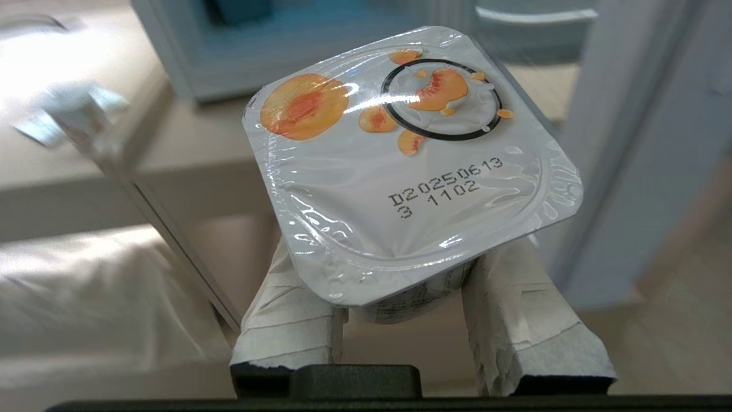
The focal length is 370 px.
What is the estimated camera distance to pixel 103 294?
0.76 metres

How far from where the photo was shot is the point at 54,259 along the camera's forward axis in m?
0.77

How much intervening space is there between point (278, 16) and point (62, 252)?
25.82 inches

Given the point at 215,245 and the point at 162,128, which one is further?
the point at 215,245

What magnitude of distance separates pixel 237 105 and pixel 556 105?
0.41 meters

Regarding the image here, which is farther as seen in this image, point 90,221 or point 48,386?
point 48,386

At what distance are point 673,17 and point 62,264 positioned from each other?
97.7 centimetres

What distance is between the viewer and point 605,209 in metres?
0.18

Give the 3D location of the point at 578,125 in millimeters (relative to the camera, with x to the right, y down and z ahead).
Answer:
(100, -38, 177)

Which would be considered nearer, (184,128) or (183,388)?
(184,128)

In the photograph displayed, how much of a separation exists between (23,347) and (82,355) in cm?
14.0

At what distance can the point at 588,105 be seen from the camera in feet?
0.54

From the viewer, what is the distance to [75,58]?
2.330ft

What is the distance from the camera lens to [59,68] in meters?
0.68

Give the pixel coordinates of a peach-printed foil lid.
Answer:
[400,165]

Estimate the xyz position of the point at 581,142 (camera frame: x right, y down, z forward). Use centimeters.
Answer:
(10.0, -2.9, 17.5)

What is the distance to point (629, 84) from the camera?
0.14 m

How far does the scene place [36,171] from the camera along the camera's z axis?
1.474 feet
